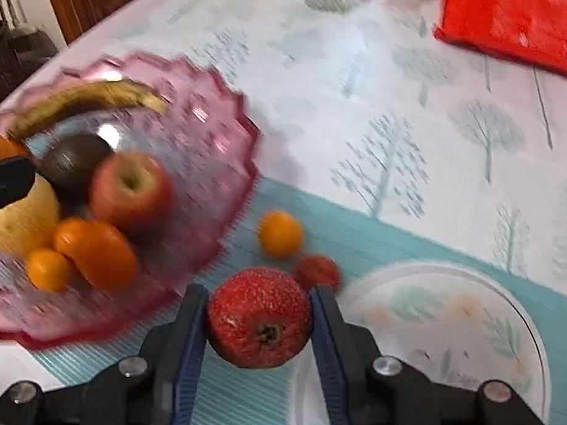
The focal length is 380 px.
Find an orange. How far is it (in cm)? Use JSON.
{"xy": [279, 233], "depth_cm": 26.0}
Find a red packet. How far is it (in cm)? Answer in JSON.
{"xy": [507, 2], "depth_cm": 36.8}
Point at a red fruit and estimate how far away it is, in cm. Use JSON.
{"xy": [258, 318], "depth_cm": 10.3}
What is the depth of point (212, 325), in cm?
10.8
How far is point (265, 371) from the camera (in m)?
0.230
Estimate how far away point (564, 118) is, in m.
0.363
